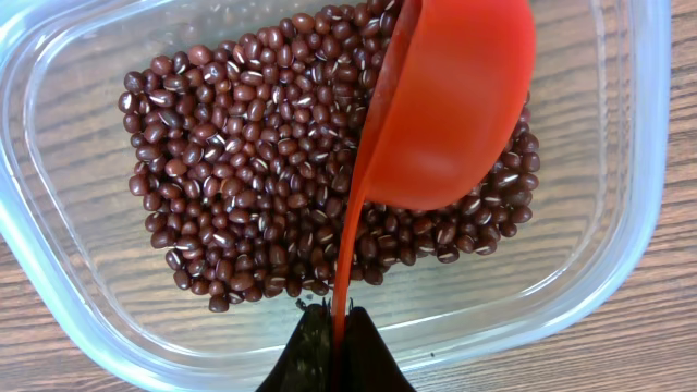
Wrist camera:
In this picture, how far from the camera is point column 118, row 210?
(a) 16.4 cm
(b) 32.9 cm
(a) 16.4 cm
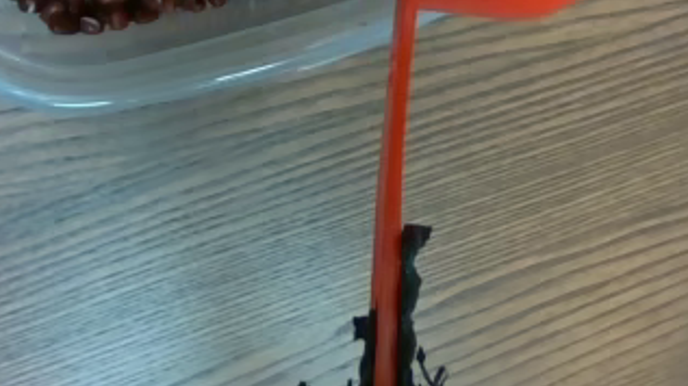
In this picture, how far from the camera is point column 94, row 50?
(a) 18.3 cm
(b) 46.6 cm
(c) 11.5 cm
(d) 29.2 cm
(a) 18.3 cm
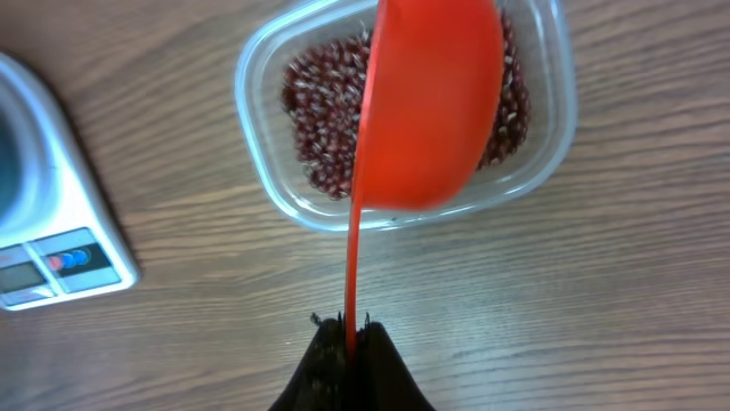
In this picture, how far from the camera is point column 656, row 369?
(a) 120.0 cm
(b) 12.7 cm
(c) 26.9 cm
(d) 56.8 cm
(c) 26.9 cm
